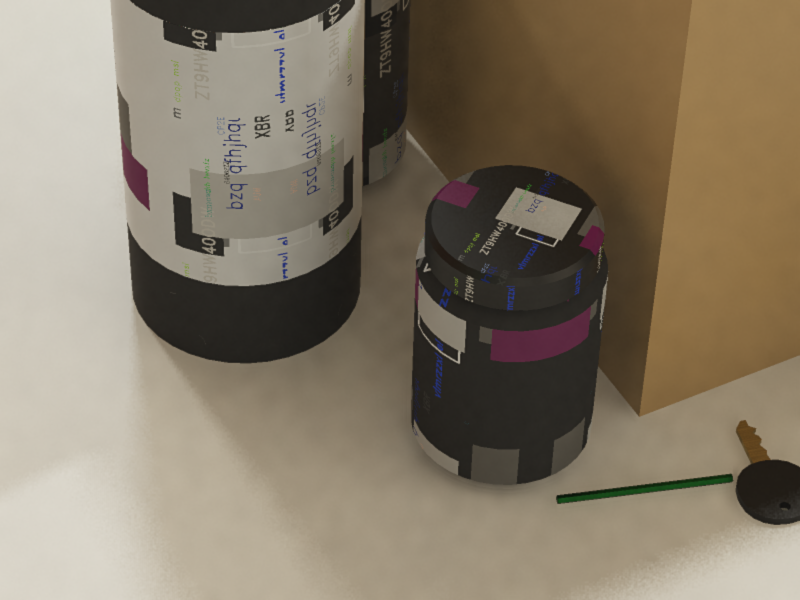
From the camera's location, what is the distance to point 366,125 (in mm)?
973

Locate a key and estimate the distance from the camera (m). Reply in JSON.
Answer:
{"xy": [767, 483], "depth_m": 0.888}

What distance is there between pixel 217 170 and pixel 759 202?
0.617 feet

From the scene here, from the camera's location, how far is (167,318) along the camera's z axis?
0.93m

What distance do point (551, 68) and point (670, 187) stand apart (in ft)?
0.25

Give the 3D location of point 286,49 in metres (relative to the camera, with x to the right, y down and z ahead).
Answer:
(-0.038, -0.083, 0.832)

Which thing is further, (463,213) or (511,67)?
(511,67)

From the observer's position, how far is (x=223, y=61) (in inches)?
32.70

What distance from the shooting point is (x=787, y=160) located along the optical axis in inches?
33.81

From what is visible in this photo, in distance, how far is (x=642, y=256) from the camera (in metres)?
0.87

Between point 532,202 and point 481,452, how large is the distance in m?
0.09

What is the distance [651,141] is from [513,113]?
0.10m

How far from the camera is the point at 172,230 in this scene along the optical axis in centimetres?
89.3

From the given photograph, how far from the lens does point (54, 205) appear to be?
3.251ft

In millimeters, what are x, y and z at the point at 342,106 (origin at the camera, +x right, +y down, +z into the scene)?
(-20, -67, 870)

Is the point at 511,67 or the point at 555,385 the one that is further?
the point at 511,67

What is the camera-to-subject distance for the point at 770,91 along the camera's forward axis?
2.724 feet
